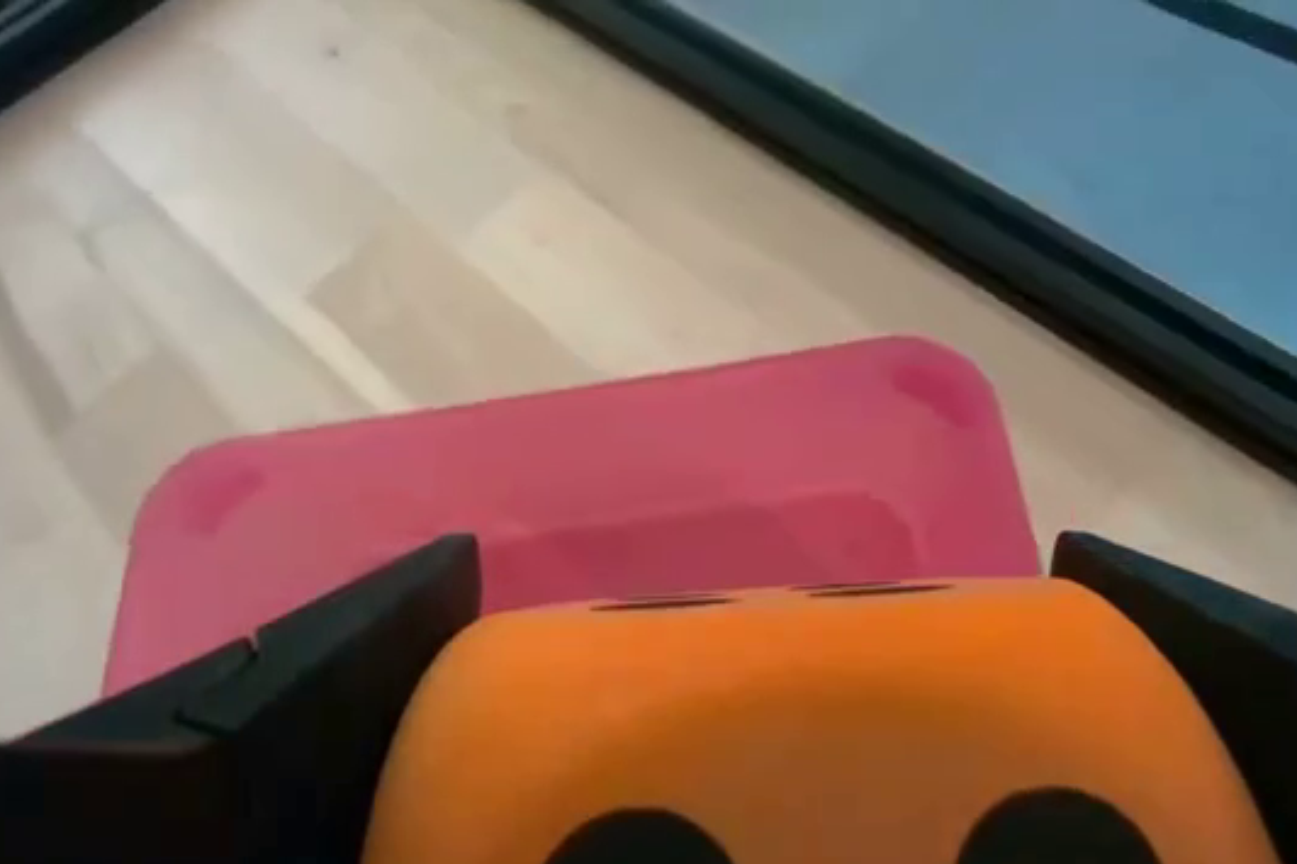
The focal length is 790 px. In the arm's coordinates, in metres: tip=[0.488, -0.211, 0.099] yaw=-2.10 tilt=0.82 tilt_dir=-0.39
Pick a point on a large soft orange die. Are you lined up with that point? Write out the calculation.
Large soft orange die: pixel (777, 728)
Spot straight below the gripper: (806, 687)
Gap right in the image ≈ 0.002 m
Gap up in the image ≈ -0.025 m
Image right, in the arm's axes = (cos(yaw), sin(yaw)) = (cos(-2.10), sin(-2.10)) = (-0.505, -0.863)
Image up, in the arm's axes = (-sin(yaw), cos(yaw)) = (0.863, -0.505)
Move = gap right · image right + gap up · image up = 0.002 · (-0.505, -0.863) + (-0.025) · (0.863, -0.505) = (-0.023, 0.011) m
Target = tip + move = (0.488, -0.211) + (-0.023, 0.011) = (0.465, -0.200) m
Distance to move = √((-0.023)² + 0.011²) = 0.025 m
Lined up (within 0.02 m)? 0.025 ≥ 0.02, so no
